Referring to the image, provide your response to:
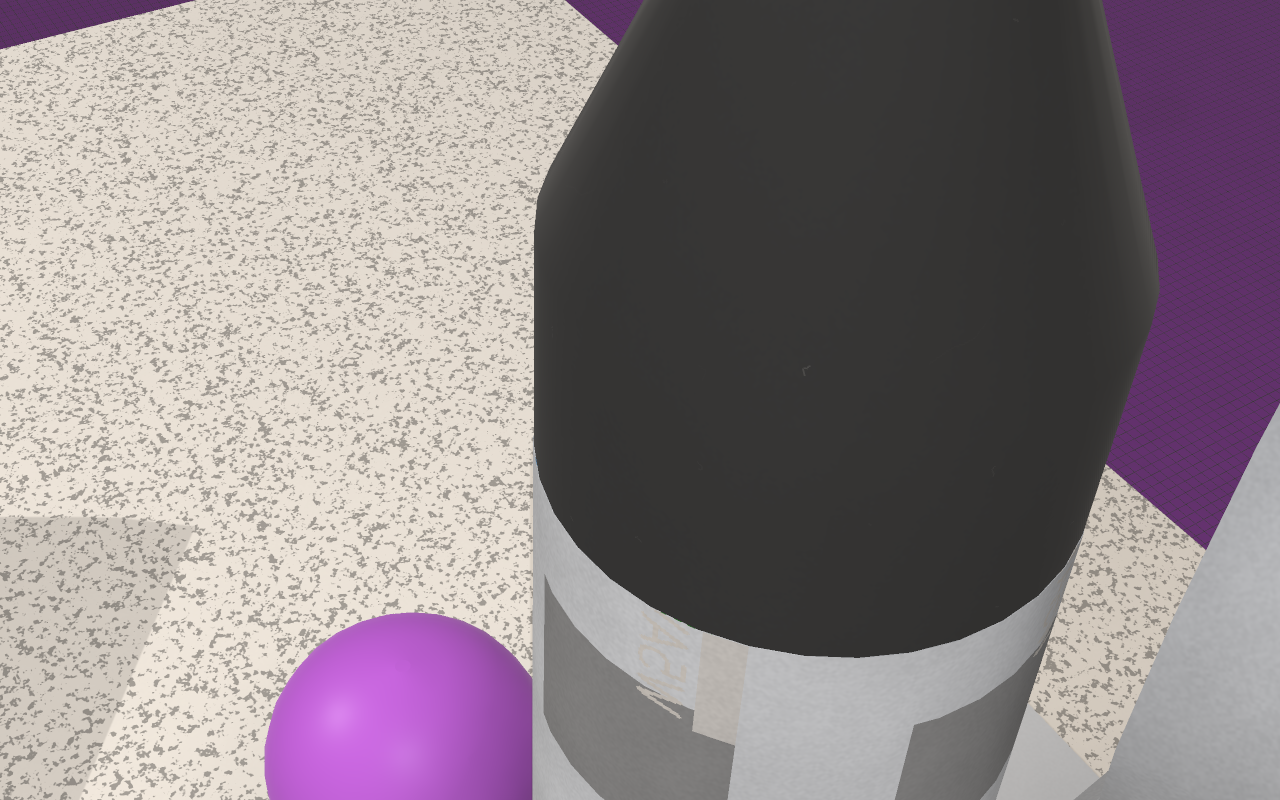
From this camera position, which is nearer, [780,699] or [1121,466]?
[780,699]

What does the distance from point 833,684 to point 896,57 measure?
0.080m

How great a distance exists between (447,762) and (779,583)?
0.435 ft

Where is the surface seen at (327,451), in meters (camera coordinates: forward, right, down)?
(0.436, -0.081, 0.013)

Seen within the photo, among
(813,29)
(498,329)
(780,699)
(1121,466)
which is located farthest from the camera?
(1121,466)

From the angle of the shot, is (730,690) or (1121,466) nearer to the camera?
(730,690)

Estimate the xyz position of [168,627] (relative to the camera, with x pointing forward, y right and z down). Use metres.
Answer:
(0.391, -0.110, 0.053)

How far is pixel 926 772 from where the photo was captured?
22.3cm

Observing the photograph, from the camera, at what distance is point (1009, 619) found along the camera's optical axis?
20.8 centimetres

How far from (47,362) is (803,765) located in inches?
12.09

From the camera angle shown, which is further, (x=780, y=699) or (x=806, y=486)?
(x=780, y=699)

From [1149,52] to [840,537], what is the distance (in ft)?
7.350

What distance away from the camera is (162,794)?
14.07 inches

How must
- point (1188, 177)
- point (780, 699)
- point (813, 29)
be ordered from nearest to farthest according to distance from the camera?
point (813, 29) → point (780, 699) → point (1188, 177)

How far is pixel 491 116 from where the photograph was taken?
1.819 ft

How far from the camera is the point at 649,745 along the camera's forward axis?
0.734 feet

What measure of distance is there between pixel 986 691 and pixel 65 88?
43.6 cm

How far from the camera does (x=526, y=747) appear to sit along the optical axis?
31.9cm

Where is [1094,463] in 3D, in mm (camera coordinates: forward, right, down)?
(200, 54, 8)

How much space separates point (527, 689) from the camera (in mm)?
327

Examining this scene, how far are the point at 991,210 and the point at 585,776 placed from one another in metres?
0.112

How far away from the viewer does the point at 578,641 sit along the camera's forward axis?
224 millimetres

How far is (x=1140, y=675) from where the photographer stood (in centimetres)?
39.3
